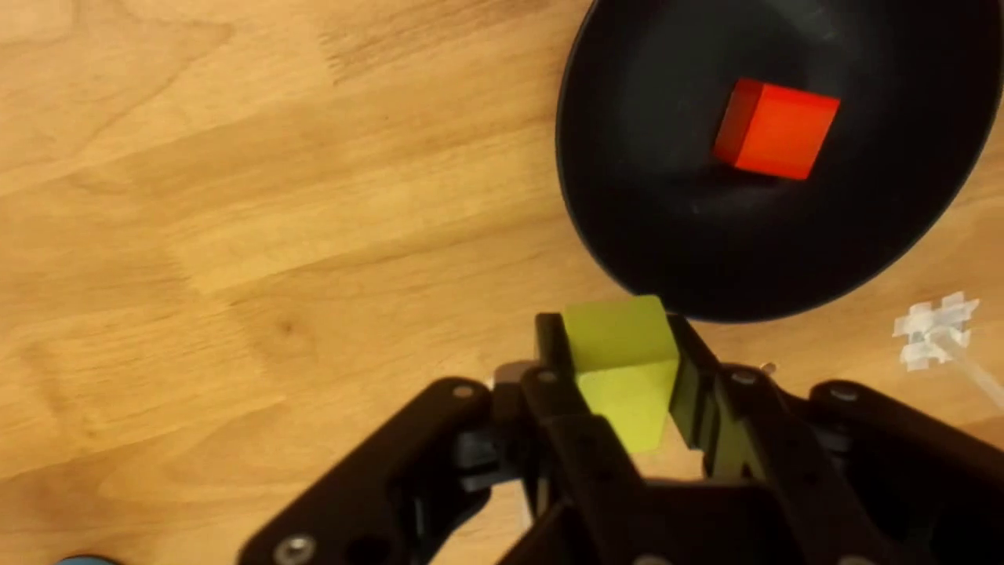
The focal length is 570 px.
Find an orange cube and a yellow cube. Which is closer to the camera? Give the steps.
Orange cube: at (779, 129), depth ≈ 25.2 cm
Yellow cube: at (625, 373), depth ≈ 14.6 cm
Depths: 14.6 < 25.2
Closer: yellow cube
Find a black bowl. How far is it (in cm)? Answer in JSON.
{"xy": [784, 235], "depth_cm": 28.2}
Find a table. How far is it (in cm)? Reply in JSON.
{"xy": [235, 315], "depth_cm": 31.6}
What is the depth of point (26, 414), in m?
0.336
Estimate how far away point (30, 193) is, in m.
0.282
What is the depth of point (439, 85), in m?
0.270
